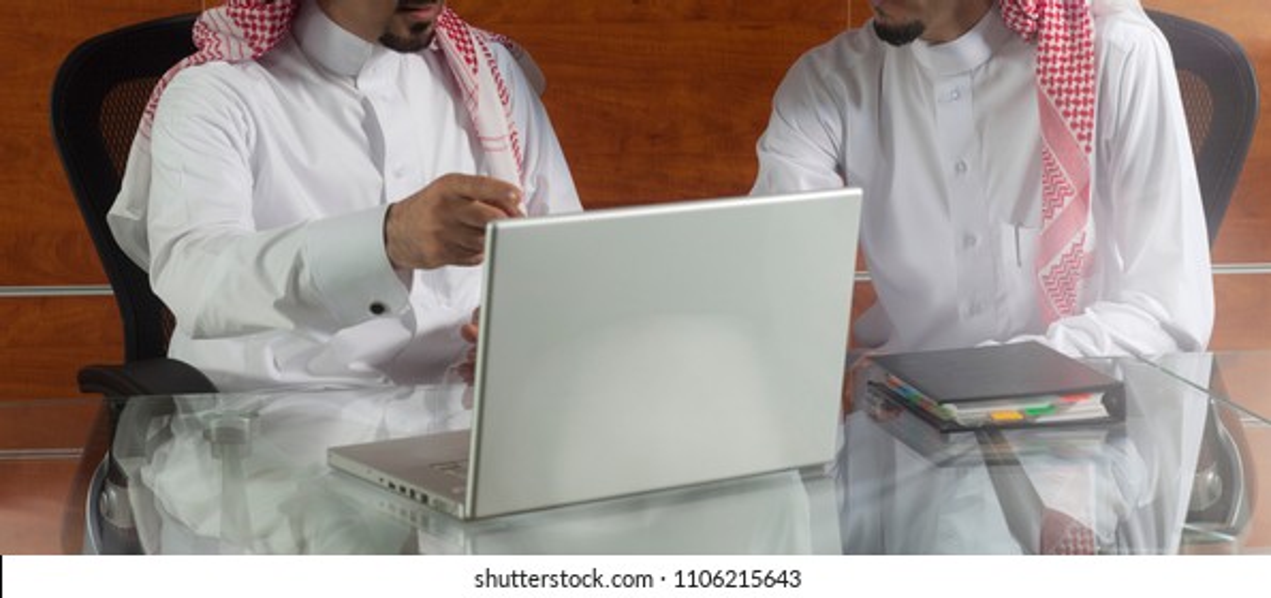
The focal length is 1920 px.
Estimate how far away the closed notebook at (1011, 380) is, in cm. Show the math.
Edges: (888, 391), (1118, 380)
Physical size ≈ 22.3 cm
Size in the image = √((1118 - 888)² + (391 - 380)²) = 230 px
Distance from the camera = focal length · physical size / size in the image = 1920 · 22.3 / 230 = 186.2 cm
